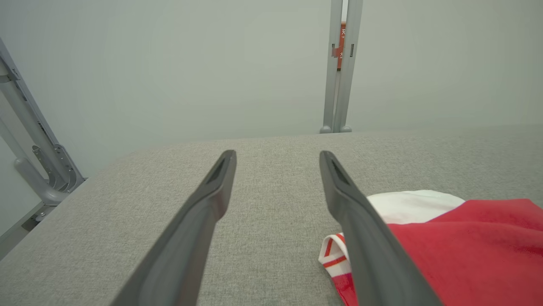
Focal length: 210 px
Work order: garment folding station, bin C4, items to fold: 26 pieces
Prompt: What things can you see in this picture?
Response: Red and white cloth, grey surface, metal posts, gripper fingers, pale wall

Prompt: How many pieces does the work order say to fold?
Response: The work order says to fold 26 pieces.

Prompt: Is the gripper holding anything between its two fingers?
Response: No, the space between the two finger tips is empty.

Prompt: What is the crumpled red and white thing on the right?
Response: It looks like a piece of clothing or fabric with striped trim.

Prompt: Is the spot at pixel 183,122 nearer the camera than the spot at pixel 429,212, or is it the reverse?
Response: spot at pixel 429,212

